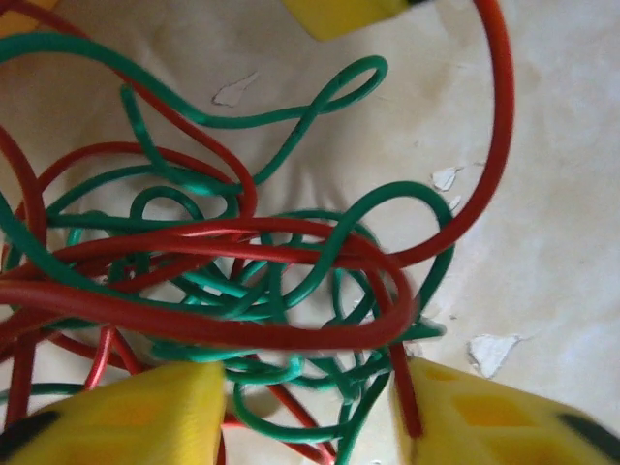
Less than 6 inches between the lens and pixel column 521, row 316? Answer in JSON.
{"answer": true}
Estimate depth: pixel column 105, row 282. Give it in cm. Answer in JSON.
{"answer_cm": 8.0}
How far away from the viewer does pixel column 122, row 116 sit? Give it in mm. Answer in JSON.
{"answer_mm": 115}
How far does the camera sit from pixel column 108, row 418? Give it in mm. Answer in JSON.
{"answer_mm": 68}
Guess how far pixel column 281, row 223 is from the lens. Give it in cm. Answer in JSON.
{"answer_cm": 8.3}
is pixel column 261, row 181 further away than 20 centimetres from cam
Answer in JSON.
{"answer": false}
